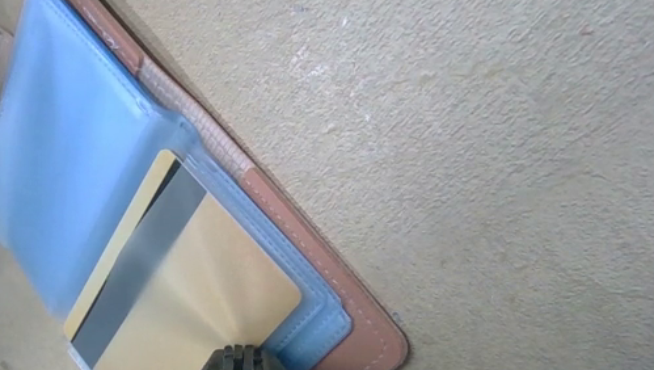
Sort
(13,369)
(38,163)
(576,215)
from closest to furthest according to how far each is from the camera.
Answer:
1. (576,215)
2. (38,163)
3. (13,369)

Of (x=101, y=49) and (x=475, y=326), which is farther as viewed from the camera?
(x=101, y=49)

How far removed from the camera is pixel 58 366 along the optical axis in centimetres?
23.0

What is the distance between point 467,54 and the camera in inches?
4.38

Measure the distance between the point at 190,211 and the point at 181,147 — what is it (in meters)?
0.017

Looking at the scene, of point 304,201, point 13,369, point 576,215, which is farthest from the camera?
point 13,369

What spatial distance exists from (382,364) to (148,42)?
0.349ft

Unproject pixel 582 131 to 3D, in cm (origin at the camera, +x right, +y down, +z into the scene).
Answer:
(4.3, -0.9, 10.3)

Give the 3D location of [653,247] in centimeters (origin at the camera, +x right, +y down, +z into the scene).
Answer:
(5.3, 1.1, 10.0)

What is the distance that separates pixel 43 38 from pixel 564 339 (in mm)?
162

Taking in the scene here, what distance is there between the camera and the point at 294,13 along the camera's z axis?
0.429 feet

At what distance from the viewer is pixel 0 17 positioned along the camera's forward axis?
0.656ft

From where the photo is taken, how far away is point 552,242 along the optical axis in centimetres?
10.8

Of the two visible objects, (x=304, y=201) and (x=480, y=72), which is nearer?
(x=480, y=72)

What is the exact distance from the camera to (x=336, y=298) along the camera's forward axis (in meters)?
0.134

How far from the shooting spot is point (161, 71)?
0.502 ft

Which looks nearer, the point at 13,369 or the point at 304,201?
the point at 304,201

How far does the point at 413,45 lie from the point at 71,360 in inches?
7.48

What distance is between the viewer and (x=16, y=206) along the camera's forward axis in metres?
0.195

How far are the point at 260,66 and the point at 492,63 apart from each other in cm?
5.4

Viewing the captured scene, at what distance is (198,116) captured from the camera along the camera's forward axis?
0.492ft

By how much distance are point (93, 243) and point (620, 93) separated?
0.144 metres

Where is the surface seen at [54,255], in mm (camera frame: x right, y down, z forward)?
(-94, 24, 186)
